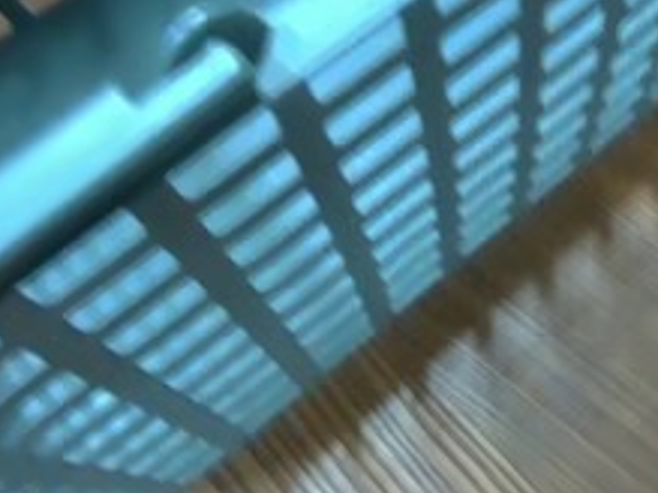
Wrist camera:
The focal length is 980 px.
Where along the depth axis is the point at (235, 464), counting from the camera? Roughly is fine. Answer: roughly 0.44 m
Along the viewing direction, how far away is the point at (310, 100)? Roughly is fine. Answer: roughly 0.22 m
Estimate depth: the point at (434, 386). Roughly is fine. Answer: roughly 0.43 m
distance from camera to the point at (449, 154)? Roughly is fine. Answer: roughly 0.30 m
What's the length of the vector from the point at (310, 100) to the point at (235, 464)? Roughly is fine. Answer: roughly 0.25 m
